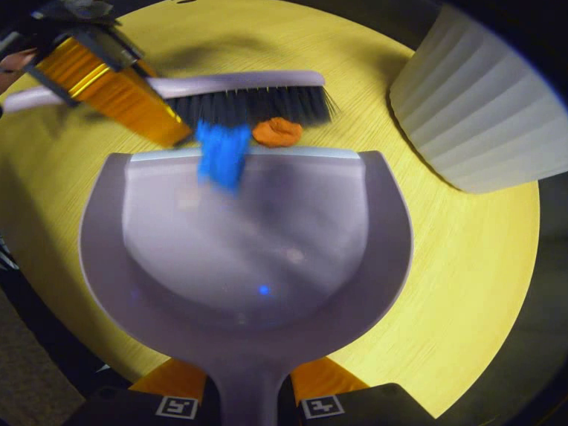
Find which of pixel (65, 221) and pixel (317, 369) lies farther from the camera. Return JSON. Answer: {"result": "pixel (65, 221)"}
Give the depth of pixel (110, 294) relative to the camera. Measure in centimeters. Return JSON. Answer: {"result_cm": 10.1}
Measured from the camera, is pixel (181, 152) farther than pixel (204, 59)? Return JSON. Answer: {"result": false}
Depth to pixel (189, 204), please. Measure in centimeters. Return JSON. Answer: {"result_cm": 16.2}
